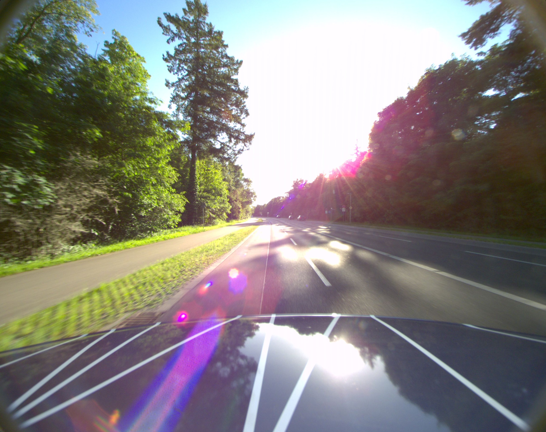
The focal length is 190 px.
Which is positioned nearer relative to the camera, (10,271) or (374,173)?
(10,271)

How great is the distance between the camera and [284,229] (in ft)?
73.2

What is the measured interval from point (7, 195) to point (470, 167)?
28.3 metres

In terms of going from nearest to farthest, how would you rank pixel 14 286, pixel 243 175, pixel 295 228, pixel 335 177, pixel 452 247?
pixel 14 286 < pixel 452 247 < pixel 295 228 < pixel 335 177 < pixel 243 175

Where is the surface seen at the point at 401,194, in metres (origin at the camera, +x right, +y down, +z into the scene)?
(15.08, -2.81, 22.70)

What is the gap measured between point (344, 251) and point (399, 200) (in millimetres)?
17352

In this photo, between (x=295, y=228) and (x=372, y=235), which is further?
(x=295, y=228)

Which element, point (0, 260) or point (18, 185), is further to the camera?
point (0, 260)

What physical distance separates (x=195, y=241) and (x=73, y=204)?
6511mm

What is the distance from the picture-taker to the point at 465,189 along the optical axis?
15.4 meters

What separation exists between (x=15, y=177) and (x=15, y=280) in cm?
288

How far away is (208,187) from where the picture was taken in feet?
98.7

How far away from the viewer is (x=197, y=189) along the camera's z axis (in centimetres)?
2358

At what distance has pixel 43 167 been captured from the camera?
5880 mm

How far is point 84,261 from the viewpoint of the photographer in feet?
23.5

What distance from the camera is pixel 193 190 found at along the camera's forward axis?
22.9m

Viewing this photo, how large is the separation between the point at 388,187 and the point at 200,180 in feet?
78.6

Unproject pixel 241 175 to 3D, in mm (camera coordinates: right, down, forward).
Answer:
(-11151, -14918, 66691)

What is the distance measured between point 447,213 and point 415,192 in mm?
3579

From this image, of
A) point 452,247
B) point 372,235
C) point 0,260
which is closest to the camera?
point 0,260

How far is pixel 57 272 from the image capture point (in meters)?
5.83

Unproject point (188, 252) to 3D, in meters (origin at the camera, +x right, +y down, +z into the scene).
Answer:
(-4.12, 1.63, 9.19)

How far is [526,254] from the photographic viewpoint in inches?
278
